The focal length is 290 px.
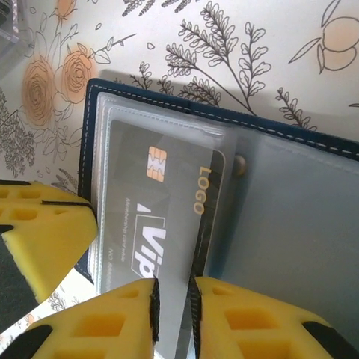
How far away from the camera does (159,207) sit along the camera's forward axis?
0.102 meters

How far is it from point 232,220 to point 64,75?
4.70 inches

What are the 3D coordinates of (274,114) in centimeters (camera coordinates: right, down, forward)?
(2.9, -2.0, 9.0)

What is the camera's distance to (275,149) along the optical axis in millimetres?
87

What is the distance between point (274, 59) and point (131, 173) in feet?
0.202

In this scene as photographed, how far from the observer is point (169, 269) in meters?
0.104

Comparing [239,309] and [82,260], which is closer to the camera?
[239,309]

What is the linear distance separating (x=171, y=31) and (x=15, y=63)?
0.131 meters

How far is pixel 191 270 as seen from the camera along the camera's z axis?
9.7cm

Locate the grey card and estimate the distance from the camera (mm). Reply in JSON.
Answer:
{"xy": [155, 217], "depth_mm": 104}

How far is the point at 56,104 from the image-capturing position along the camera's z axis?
162 mm

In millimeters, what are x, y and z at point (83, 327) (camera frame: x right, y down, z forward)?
(-22, 33, 65)

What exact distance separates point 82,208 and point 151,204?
42 mm

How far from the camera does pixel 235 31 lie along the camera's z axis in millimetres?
95

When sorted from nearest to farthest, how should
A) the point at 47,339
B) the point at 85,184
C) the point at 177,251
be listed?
the point at 47,339 → the point at 177,251 → the point at 85,184

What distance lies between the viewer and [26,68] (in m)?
0.179

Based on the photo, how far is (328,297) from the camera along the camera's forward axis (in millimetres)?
83

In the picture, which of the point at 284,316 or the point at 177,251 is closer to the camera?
the point at 284,316
